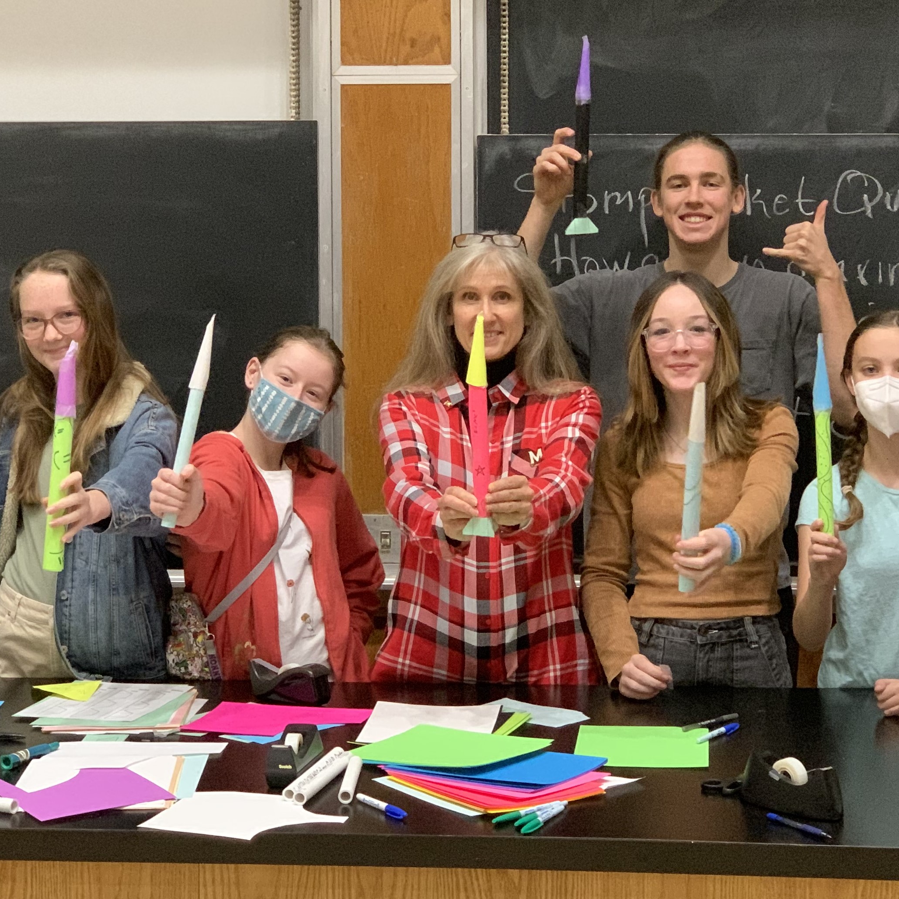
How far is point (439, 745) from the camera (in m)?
2.033
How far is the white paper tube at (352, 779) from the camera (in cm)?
187.5
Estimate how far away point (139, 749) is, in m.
2.082
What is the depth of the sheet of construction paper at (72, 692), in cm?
242.6
